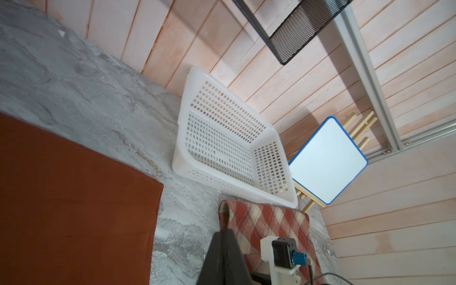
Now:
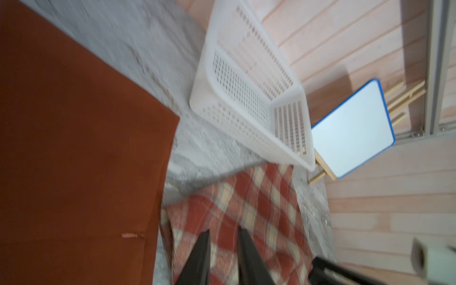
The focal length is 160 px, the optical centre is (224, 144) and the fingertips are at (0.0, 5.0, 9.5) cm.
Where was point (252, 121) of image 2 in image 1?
[227, 179]
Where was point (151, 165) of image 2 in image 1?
[139, 238]
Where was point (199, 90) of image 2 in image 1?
[178, 159]
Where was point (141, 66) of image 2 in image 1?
[127, 145]
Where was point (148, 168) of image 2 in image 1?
[136, 240]
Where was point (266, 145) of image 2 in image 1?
[247, 192]
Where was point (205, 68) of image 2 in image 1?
[179, 145]
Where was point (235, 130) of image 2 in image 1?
[216, 185]
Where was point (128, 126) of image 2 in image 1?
[117, 205]
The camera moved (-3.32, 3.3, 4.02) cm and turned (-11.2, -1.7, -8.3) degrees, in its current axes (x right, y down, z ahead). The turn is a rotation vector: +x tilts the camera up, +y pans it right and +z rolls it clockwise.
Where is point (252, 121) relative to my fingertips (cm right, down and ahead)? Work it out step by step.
Match in image 1: (227, 179)
Lens distortion: small, but non-square pixels can throw off triangulation
Depth ≈ 23.5 cm
Right of the camera ≈ 4.1 cm
Down from the camera ≈ -3.2 cm
Offset = (right, down, depth) − fingertips = (4.1, -3.2, 23.5) − (0.0, 5.0, 9.5) = (4.1, -8.2, 14.0) cm
If I closed now, would that point be between the fingertips? no
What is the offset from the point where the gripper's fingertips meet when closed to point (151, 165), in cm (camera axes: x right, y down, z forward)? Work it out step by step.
Match in image 1: (139, 238)
Lens distortion: small, but non-square pixels can throw off triangulation
Depth ≈ 21.1 cm
Right of the camera ≈ -9.7 cm
Down from the camera ≈ 2.6 cm
Offset = (right, down, depth) − fingertips = (-9.7, 2.6, 21.1) − (0.0, 5.0, 9.5) = (-9.7, -2.4, 11.6) cm
If I closed now, would that point be between the fingertips? no
